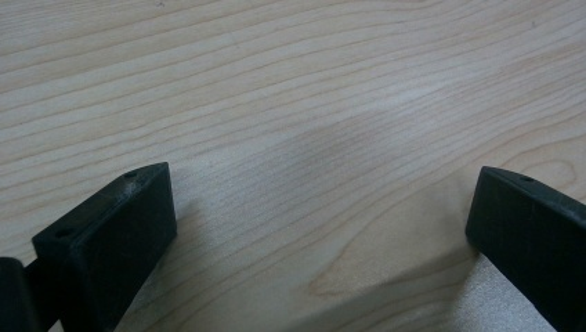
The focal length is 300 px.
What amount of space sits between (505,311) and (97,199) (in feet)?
0.39

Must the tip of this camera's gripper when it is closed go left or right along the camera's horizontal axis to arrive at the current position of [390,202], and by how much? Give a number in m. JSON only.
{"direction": "right", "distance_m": 0.025}

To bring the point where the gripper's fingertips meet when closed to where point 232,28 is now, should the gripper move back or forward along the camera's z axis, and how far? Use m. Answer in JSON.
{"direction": "forward", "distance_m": 0.024}

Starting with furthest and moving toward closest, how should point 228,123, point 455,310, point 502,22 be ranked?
point 502,22 > point 228,123 > point 455,310

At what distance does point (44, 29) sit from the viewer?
13.4 centimetres

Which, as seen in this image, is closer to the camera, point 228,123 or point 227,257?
point 227,257

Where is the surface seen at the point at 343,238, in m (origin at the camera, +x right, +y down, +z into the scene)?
(0.017, 0.024, 0.101)

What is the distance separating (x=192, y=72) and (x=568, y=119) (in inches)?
6.09

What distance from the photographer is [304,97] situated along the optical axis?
123mm

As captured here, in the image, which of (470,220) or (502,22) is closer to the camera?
(470,220)

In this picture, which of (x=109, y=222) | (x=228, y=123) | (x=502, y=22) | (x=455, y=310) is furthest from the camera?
(x=502, y=22)

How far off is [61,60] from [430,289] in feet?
0.56

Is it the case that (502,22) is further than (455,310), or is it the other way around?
(502,22)

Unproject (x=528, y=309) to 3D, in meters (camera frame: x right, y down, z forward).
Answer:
(0.073, 0.044, 0.092)

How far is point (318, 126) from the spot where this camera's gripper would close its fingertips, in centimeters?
2.3

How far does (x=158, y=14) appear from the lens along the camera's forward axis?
139mm

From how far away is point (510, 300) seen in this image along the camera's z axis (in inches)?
3.65

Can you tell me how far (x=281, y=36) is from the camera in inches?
5.36

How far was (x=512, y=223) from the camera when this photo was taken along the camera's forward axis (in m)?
0.07

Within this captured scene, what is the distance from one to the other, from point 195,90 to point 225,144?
0.03 metres

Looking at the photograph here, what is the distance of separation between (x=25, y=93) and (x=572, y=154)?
0.709 feet

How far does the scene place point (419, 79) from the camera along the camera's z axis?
12.8 centimetres

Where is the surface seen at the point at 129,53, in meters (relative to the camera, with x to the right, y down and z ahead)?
(-0.072, -0.049, 0.130)

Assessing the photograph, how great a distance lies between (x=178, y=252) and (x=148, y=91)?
0.220ft

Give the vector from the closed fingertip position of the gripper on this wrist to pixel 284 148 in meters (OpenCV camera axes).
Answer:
(-0.013, -0.014, 0.000)

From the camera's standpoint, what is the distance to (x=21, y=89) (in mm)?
121

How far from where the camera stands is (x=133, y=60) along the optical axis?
129 millimetres
